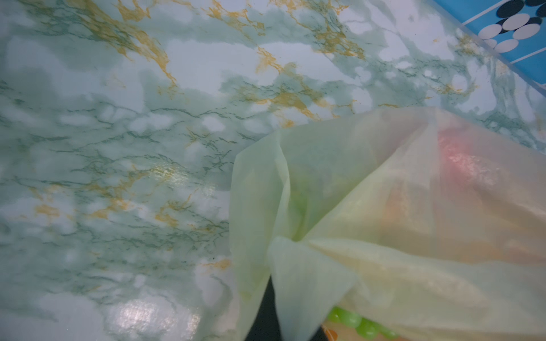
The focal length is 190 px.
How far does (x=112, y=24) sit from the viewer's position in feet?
0.472

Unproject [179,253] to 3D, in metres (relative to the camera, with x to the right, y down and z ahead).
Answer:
(-0.079, 0.068, 0.148)

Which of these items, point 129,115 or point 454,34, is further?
point 454,34

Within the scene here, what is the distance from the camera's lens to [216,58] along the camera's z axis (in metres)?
0.165

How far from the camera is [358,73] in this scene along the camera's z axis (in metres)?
0.207

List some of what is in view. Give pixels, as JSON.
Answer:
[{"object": "grapes", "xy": [354, 320]}]

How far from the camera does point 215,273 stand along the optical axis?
0.155 m

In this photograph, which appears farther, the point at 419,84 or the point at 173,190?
the point at 419,84

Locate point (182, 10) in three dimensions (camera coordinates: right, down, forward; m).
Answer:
(-0.083, -0.117, 0.159)

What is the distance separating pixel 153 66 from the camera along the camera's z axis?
150 mm

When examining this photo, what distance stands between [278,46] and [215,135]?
9.9cm

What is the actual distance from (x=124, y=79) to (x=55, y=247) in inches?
4.62

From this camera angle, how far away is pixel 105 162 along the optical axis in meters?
0.138

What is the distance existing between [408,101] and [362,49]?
79 millimetres

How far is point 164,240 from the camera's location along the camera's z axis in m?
0.146

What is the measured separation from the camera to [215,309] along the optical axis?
0.153m

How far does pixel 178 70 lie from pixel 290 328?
175 millimetres

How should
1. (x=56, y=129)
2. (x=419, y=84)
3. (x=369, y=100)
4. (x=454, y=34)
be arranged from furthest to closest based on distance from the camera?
(x=454, y=34), (x=419, y=84), (x=369, y=100), (x=56, y=129)
